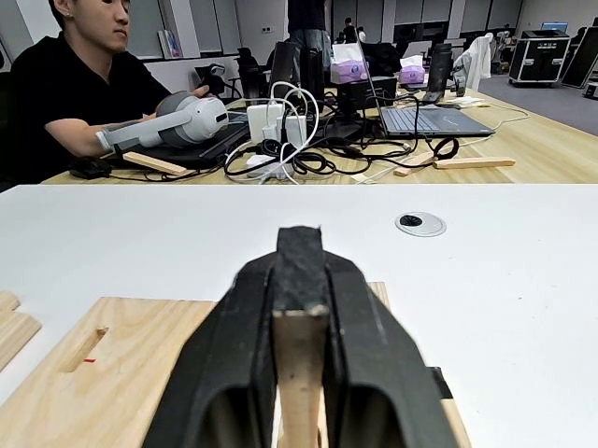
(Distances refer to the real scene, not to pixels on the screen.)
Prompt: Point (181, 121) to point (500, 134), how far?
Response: approximately 70.9 cm

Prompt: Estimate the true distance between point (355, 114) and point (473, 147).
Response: approximately 35.5 cm

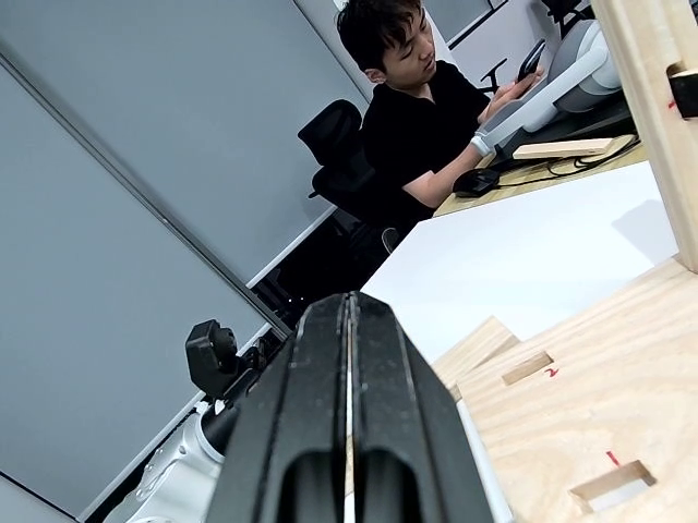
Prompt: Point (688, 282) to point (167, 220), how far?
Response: approximately 139.4 cm

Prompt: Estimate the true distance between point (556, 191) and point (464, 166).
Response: approximately 36.2 cm

